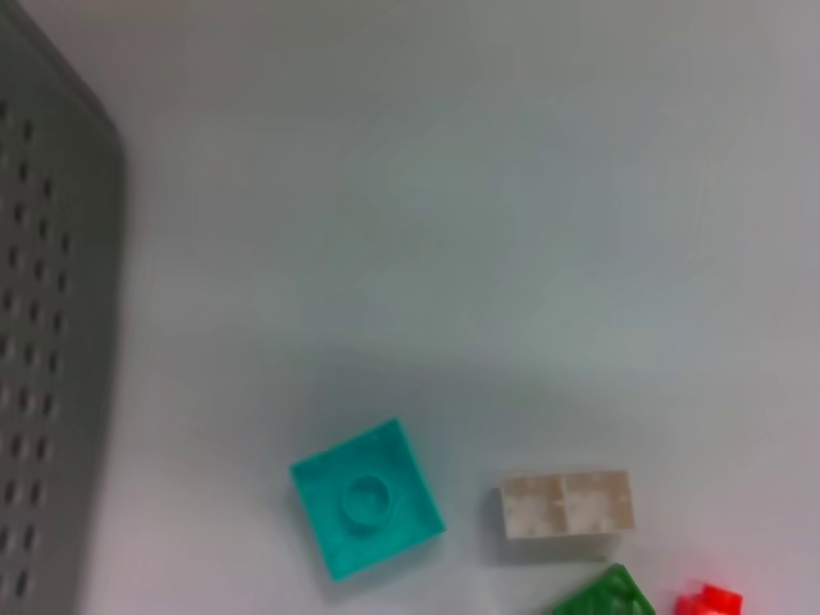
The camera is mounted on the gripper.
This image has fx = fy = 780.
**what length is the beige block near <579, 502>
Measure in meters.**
0.031 metres

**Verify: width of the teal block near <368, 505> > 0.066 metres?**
no

